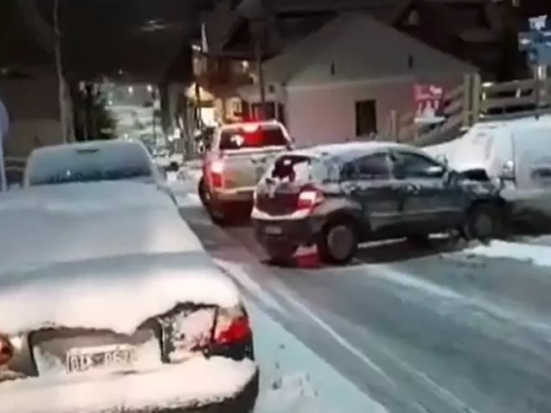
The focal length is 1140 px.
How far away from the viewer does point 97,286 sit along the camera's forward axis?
20.3 ft

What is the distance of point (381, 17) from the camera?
5452 cm

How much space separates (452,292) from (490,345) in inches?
103

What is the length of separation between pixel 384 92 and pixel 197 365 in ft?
146

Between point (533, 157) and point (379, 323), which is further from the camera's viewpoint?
point (533, 157)

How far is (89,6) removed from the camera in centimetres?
5895

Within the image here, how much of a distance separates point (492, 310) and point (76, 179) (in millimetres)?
5407

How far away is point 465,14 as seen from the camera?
2254 inches

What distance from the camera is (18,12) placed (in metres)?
54.2

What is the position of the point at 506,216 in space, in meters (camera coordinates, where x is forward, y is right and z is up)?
(16.60, 3.38, -0.14)

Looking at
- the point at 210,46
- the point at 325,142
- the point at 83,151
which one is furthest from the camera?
the point at 210,46

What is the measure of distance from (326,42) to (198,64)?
71.4 feet

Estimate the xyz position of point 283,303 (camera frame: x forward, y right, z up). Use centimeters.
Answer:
(1276, 9, -109)

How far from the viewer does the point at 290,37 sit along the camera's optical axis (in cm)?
5453

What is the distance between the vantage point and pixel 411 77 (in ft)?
165

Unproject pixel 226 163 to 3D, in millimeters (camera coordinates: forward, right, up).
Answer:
(21398, -921, 802)

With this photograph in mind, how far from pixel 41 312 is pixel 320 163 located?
9732 millimetres

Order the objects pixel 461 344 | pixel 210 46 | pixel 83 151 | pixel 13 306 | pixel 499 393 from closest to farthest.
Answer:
1. pixel 13 306
2. pixel 499 393
3. pixel 461 344
4. pixel 83 151
5. pixel 210 46

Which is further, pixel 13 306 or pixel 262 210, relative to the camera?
pixel 262 210

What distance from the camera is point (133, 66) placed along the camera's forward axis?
212ft

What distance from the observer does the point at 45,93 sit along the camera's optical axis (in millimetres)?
54650

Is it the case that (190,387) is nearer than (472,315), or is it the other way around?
(190,387)

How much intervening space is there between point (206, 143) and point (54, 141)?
408 inches
